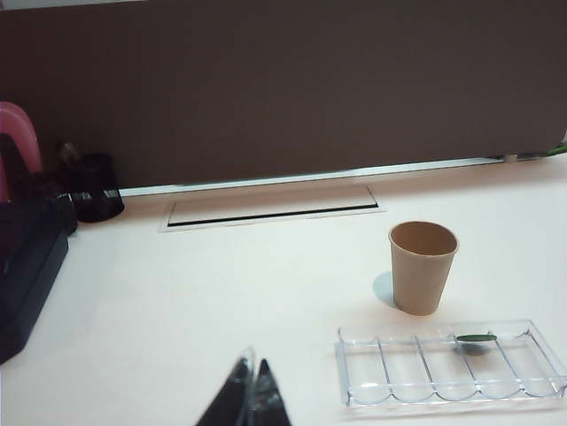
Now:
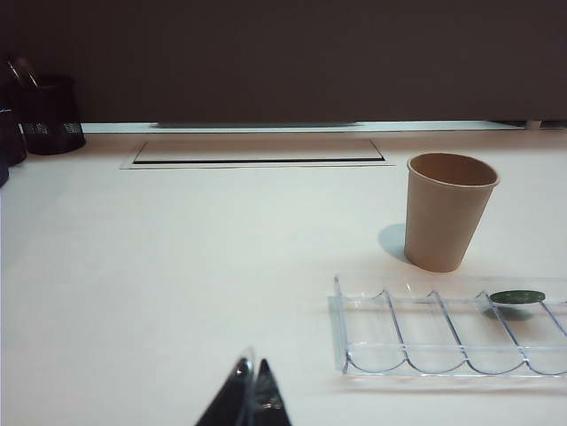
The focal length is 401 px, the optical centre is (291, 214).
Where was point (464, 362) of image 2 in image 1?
[434, 393]
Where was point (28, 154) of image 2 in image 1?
[79, 223]
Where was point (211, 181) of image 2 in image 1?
[233, 239]
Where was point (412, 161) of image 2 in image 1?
[392, 232]
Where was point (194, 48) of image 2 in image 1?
[211, 123]
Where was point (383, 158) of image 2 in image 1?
[377, 204]
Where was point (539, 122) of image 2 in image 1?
[515, 156]
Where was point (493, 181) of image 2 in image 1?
[453, 250]
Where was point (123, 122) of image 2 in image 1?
[154, 186]
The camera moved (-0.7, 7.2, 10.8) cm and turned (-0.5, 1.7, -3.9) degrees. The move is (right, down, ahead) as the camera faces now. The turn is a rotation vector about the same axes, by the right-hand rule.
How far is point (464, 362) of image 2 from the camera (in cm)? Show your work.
Match in image 1: (434, 393)
Lens distortion: small
Corrected for the turn = (434, 393) rotated by (0.5, -1.7, 3.9) degrees = (408, 396)
Parallax in x = 408 − 464 = -56 px
Pixels from centre = 408 − 291 = 117 px
Depth = (focal length × move right − pixels from centre × move ahead) / parallax = (401 × (-0.7) − 117 × 10.8) / (-56) = (-280.7 − 1263.6) / (-56) = -1544.3 / (-56) = 27.6 cm
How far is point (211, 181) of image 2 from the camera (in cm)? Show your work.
Match in image 1: (233, 239)
Lens distortion: small
Corrected for the turn = (233, 239) rotated by (0.5, -1.7, 3.9) degrees = (219, 231)
Parallax in y = 231 − 181 = 50 px
Pixels from centre = 231 − 214 = 17 px
Depth = (focal length × move down − pixels from centre × move ahead) / parallax = (401 × 7.2 − 17 × 10.8) / 50 = (2887.2 − 183.6) / 50 = 2703.6 / 50 = 54.1 cm
